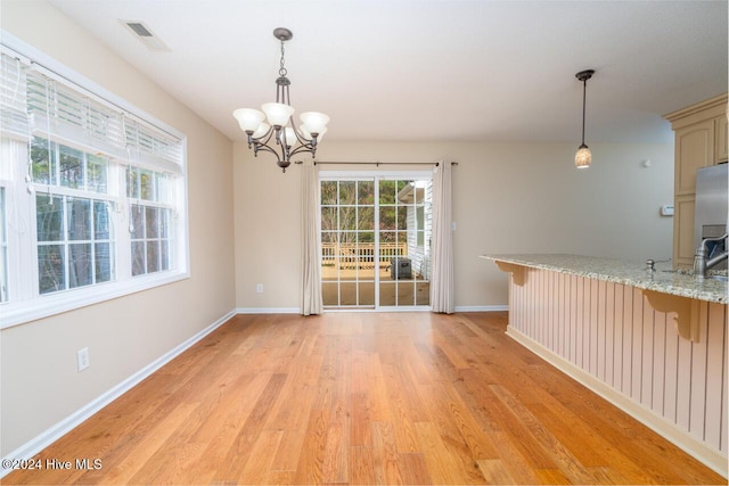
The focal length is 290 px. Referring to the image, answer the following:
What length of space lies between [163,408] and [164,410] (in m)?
0.04

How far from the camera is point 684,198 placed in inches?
126

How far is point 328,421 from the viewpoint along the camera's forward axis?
1860 millimetres

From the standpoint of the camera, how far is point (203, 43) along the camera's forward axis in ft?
6.90

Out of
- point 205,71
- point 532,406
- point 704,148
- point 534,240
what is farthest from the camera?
point 534,240

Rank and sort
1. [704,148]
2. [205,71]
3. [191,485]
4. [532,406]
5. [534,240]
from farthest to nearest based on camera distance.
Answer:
[534,240]
[704,148]
[205,71]
[532,406]
[191,485]

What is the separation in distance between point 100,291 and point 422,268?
3.73m

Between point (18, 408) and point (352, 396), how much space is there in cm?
184

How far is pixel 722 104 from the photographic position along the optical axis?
2.81 metres

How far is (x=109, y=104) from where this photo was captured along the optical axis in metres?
2.17

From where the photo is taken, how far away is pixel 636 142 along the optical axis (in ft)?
14.8

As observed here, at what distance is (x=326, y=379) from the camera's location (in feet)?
7.89

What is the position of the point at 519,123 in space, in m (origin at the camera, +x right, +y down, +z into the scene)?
(1.94, -1.50, 3.69)

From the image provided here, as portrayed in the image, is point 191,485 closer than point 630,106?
Yes

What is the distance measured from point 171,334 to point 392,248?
2.93 meters

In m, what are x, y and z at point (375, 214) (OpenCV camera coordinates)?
(0.16, -0.43, 4.41)

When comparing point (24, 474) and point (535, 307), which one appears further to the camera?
point (535, 307)

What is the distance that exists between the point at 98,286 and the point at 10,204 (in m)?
0.79

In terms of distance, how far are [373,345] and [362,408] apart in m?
1.14

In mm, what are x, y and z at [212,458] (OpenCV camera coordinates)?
(-806, 1141, 1562)

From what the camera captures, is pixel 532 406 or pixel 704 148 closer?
pixel 532 406

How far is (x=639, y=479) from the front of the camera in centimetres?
141

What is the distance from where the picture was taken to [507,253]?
452 centimetres
